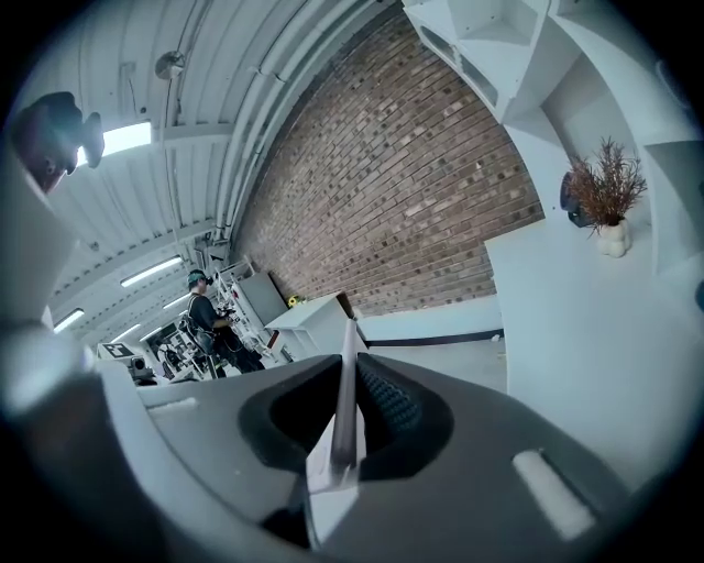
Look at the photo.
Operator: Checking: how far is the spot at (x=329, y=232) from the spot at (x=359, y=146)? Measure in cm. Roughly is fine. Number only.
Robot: 79
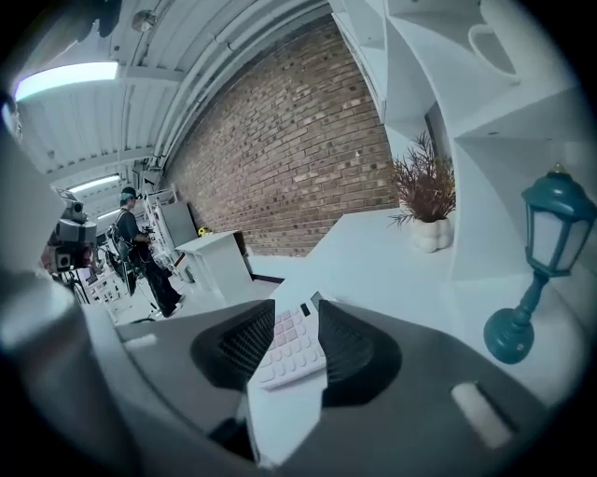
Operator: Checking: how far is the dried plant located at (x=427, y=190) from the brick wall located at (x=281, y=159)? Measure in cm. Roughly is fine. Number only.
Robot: 116
